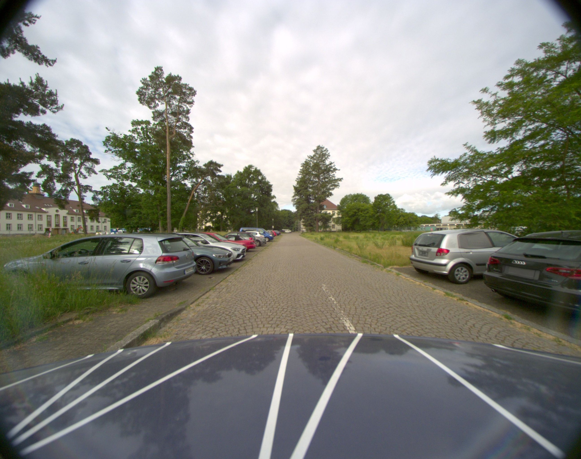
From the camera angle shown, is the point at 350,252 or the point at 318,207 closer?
the point at 350,252

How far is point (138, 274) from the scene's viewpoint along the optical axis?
4539 millimetres

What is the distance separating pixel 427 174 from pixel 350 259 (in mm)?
5655

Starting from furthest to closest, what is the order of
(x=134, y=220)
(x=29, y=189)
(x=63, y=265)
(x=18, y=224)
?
(x=18, y=224), (x=134, y=220), (x=29, y=189), (x=63, y=265)

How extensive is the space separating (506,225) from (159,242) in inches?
520

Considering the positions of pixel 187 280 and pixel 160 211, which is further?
pixel 160 211

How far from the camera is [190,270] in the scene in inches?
225

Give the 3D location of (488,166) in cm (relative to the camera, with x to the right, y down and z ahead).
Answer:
(843, -277, 872)

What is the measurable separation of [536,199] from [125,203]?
8372 cm

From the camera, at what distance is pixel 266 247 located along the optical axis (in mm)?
19686

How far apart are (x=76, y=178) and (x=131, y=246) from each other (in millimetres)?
58900

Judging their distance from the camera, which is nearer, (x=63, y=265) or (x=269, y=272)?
(x=63, y=265)

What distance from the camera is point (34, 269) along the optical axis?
3585 millimetres

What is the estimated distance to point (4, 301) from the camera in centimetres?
304

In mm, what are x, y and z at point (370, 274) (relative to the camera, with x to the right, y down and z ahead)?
(3032, 1631, 7847)

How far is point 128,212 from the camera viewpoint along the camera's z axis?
65312mm

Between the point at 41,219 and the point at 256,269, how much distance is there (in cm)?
11854

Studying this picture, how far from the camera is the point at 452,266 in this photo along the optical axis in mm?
5476

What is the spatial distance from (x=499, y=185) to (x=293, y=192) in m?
69.2

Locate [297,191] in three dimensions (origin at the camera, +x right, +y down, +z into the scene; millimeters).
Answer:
(1943, -13769, 69541)

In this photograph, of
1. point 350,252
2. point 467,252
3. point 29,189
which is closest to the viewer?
point 467,252

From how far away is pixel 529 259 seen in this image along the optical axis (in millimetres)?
4206

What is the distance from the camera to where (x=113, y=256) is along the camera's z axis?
15.5ft
